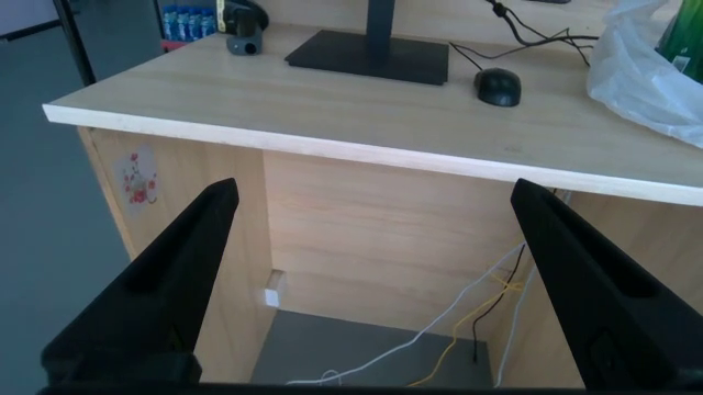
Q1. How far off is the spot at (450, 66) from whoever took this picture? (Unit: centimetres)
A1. It's about 52.7 centimetres away.

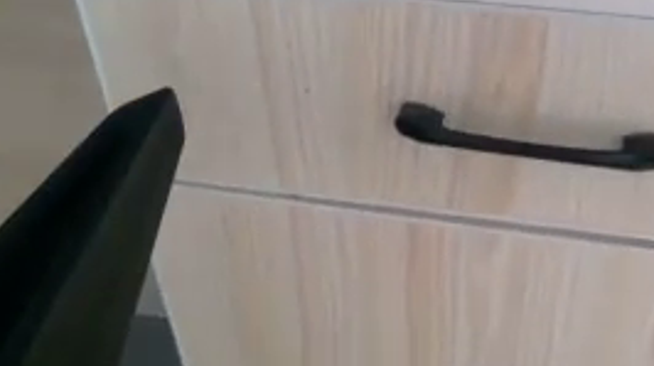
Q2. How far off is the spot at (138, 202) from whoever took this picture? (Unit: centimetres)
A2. It's about 10.7 centimetres away.

